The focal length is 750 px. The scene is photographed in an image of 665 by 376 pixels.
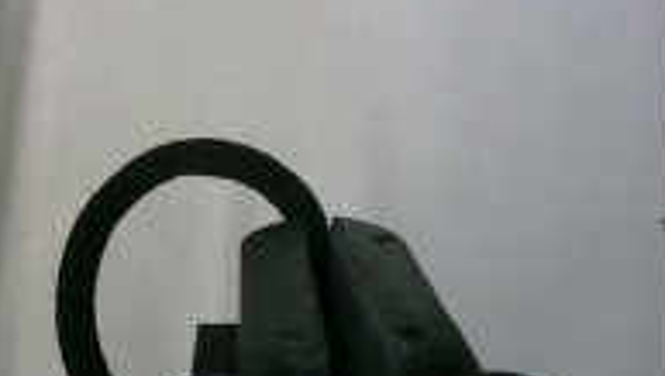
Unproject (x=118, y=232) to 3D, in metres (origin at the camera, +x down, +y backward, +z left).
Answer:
(0.010, -0.164, 0.048)

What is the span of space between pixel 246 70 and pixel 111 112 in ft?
0.107

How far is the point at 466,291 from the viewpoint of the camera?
0.541 ft

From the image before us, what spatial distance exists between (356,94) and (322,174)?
2.0 centimetres

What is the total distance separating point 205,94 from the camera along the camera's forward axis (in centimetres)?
17.3

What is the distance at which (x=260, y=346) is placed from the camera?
79mm

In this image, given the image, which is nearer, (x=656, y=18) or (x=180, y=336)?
(x=180, y=336)

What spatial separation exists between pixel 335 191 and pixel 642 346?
0.239 feet

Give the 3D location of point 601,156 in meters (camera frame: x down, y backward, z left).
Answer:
(-0.007, -0.174, -0.059)

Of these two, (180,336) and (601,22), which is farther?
(601,22)

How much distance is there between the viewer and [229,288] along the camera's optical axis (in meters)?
0.162

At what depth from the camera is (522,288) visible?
0.166 metres

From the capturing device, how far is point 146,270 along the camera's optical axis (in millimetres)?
162

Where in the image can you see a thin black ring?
[118, 270]

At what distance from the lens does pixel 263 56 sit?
17.5cm

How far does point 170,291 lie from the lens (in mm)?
161
